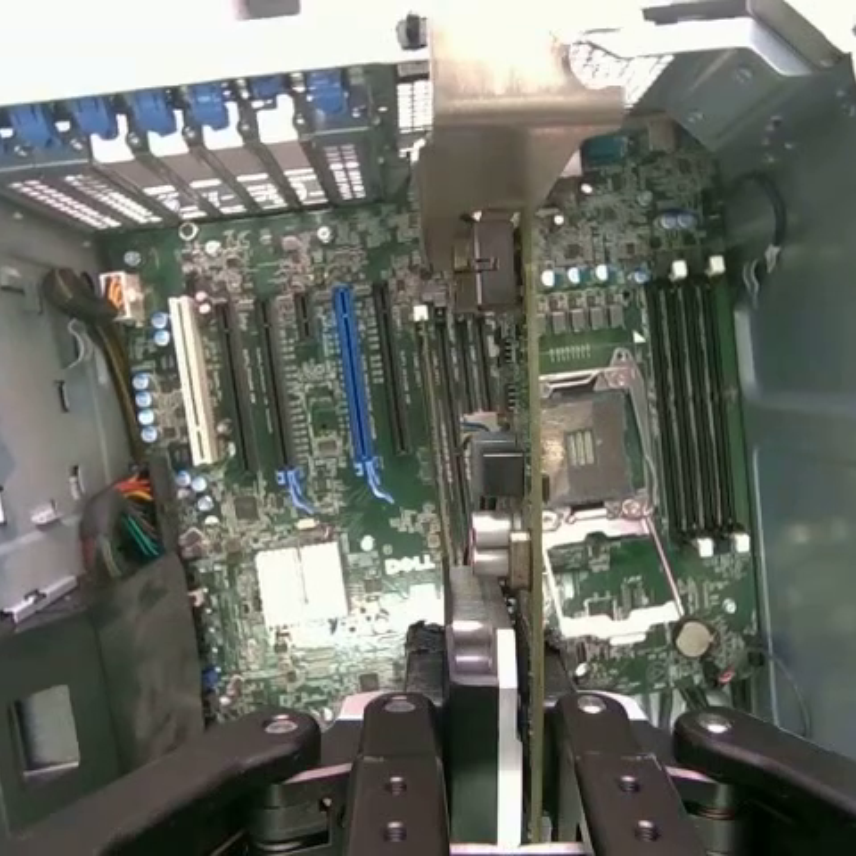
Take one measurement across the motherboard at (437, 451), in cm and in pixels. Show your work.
Physical size ~ 30.9 cm
Edge pixels: (172, 503), (738, 394)
Apparent size = sqrt((738 - 172)**2 + (503 - 394)**2) = 576 px
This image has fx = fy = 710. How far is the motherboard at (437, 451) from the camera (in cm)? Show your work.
Distance from the camera = focal length * physical size / apparent size = 710 * 30.9 / 576 = 38.1 cm
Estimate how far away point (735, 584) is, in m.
0.390
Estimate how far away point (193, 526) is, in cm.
37.2
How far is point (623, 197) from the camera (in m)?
0.371
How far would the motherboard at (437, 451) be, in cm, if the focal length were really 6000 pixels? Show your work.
Distance from the camera = focal length * physical size / apparent size = 6000 * 30.9 / 576 = 321.9 cm
